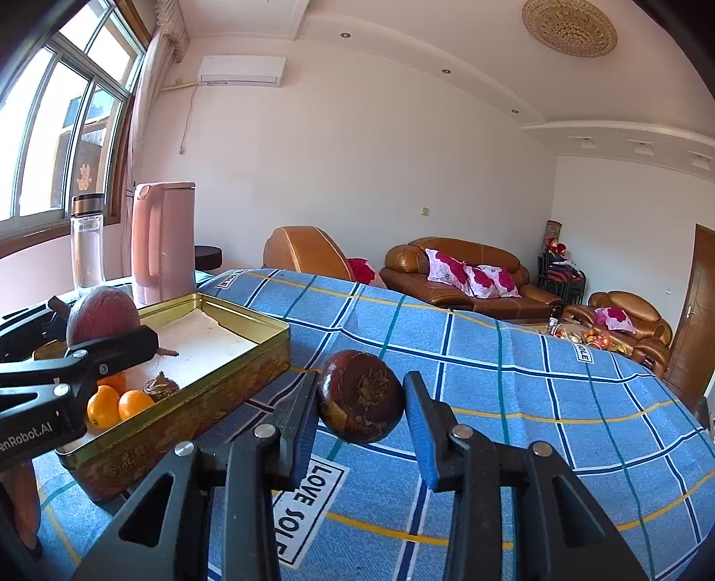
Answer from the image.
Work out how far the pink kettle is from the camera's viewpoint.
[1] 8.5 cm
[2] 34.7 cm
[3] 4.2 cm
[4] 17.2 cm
[2]

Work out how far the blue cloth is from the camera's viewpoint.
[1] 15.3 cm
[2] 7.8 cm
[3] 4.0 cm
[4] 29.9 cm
[4]

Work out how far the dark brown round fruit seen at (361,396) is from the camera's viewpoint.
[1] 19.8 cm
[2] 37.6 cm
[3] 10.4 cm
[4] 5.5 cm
[3]

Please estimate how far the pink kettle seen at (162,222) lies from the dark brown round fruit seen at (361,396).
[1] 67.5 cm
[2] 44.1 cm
[2]

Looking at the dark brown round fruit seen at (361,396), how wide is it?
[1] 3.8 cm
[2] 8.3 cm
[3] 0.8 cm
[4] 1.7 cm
[1]

